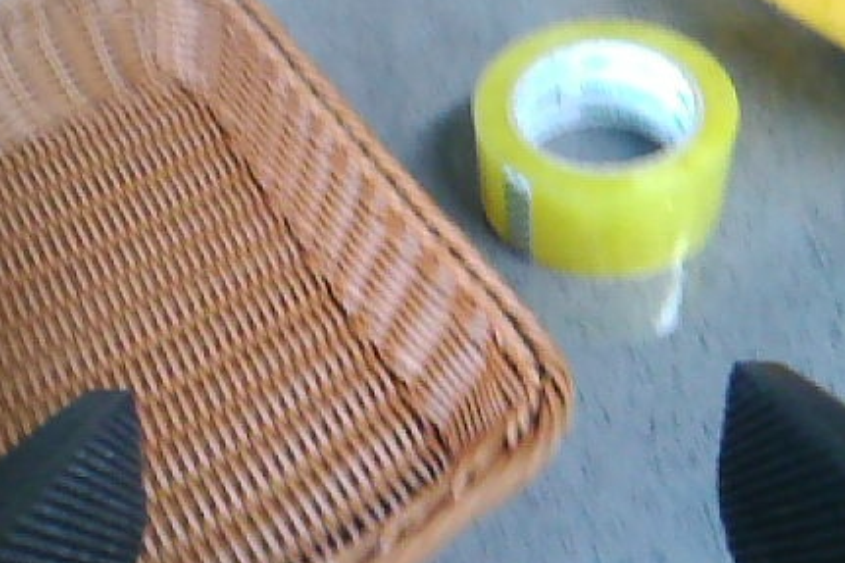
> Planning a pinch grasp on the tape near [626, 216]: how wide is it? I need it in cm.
approx. 10.5 cm
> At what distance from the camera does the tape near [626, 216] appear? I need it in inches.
approx. 14.9 in
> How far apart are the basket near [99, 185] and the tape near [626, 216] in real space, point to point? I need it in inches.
approx. 9.5 in
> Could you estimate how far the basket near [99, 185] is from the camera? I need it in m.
approx. 0.446 m
